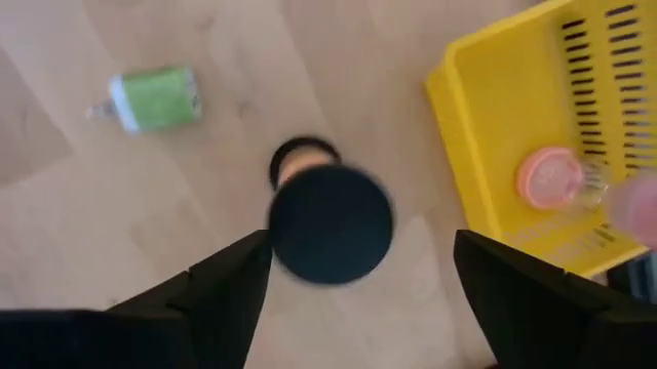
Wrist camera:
Between the pink hourglass seen at (555,176) and the small hourglass seen at (331,222), which is nearer the lens?
Options: the small hourglass | the pink hourglass
the small hourglass

the point at (183,59) further from lens than the yellow tray seen at (514,113)
Options: No | Yes
No

Give me the depth of the point at (452,243).
Options: 0.403 meters | 0.223 meters
0.223 meters

How far does the camera sit from the point at (534,224)?
Options: 0.352 meters | 0.561 meters | 0.221 meters | 0.139 meters
0.221 meters

